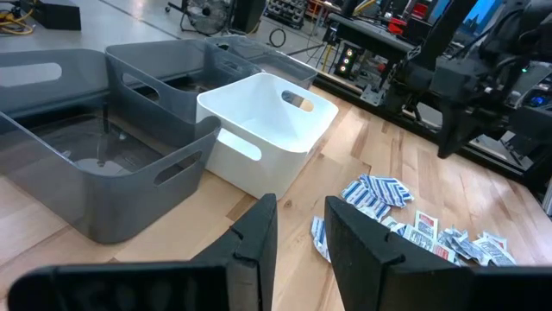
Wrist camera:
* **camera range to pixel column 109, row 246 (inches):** 9.1
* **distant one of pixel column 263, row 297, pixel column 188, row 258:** pixel column 188, row 258
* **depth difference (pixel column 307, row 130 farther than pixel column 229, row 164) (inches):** 5.9
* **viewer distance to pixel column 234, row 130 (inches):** 11.0
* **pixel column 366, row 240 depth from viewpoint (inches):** 2.8
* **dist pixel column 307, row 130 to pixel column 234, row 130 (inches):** 8.0
